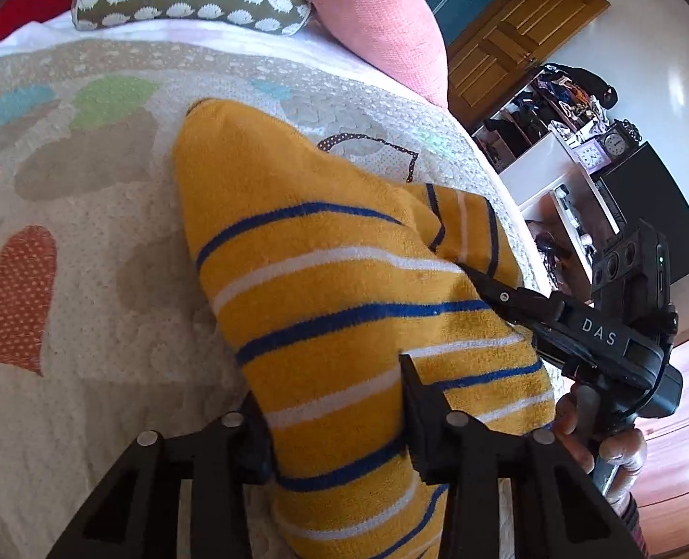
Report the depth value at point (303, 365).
0.083 m.
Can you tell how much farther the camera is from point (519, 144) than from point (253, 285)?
1.521 m.
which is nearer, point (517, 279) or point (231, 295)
Point (231, 295).
